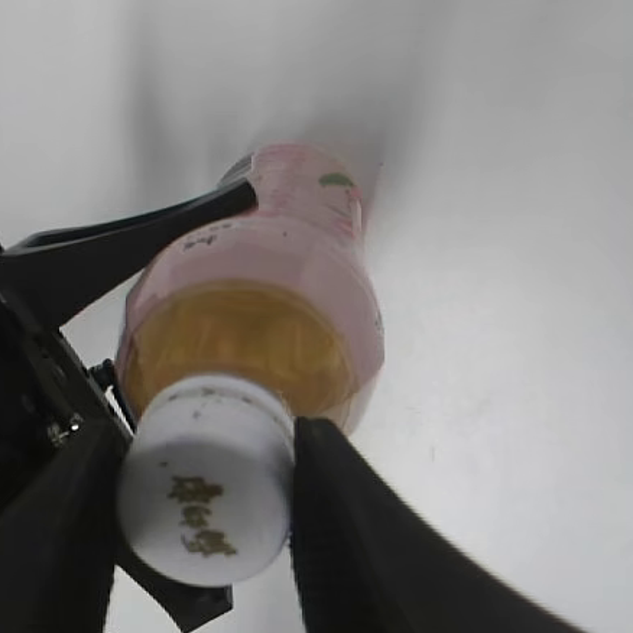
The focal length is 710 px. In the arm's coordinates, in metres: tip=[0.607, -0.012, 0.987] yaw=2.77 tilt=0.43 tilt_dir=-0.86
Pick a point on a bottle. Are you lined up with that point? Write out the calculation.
Bottle: pixel (256, 309)
Where the gripper would land: (209, 469)
Offset right in the image ≈ 0.000 m
Offset up in the image ≈ 0.022 m
Image right, in the arm's axes = (cos(yaw), sin(yaw)) = (cos(2.77), sin(2.77)) = (-0.932, 0.363)
Image up, in the arm's axes = (-sin(yaw), cos(yaw)) = (-0.363, -0.932)
Move = offset right * image right + offset up * image up = 0.000 * (-0.932, 0.363) + 0.022 * (-0.363, -0.932) = (-0.008, -0.021) m
Target = tip + move = (0.607, -0.012) + (-0.008, -0.021) = (0.599, -0.033) m
Length of the move = sqrt((-0.008)^2 + (-0.021)^2) = 0.022 m
Lined up (within 0.02 m)? 0.022 >= 0.02, so no
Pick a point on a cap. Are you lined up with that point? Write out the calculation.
Cap: pixel (205, 499)
Where the gripper would land: (209, 469)
Offset right in the image ≈ 0.003 m
Offset up in the image ≈ 0.000 m
Image right, in the arm's axes = (cos(yaw), sin(yaw)) = (cos(2.77), sin(2.77)) = (-0.932, 0.363)
Image up, in the arm's axes = (-sin(yaw), cos(yaw)) = (-0.363, -0.932)
Move = offset right * image right + offset up * image up = 0.003 * (-0.932, 0.363) + 0.000 * (-0.363, -0.932) = (-0.003, 0.001) m
Target = tip + move = (0.607, -0.012) + (-0.003, 0.001) = (0.604, -0.011) m
Length of the move = sqrt((-0.003)^2 + 0.001^2) = 0.003 m
Lined up (within 0.02 m)? 0.003 < 0.02, so yes
